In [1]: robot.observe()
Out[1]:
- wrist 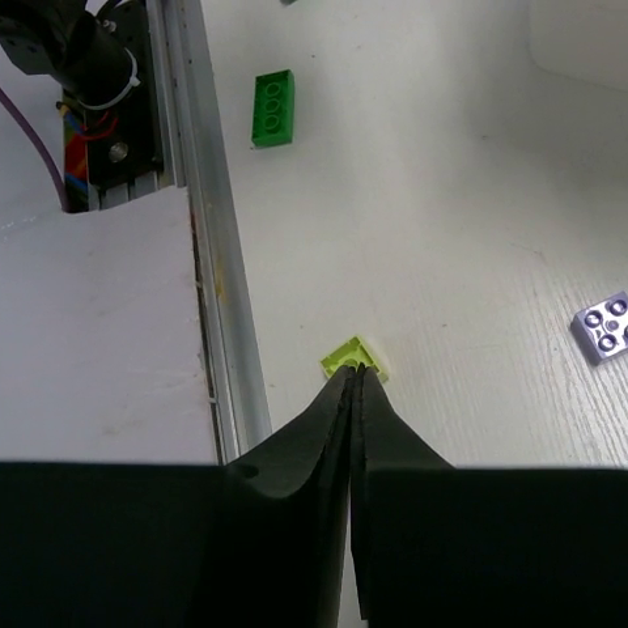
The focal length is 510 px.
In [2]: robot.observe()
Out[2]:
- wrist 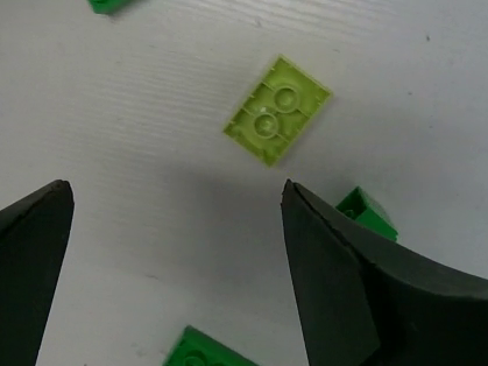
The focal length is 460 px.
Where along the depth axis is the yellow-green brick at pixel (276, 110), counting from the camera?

220 mm

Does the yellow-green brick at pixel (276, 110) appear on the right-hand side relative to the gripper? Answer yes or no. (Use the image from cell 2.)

Yes

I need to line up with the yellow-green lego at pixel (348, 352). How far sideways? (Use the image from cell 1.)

Left by 14 mm

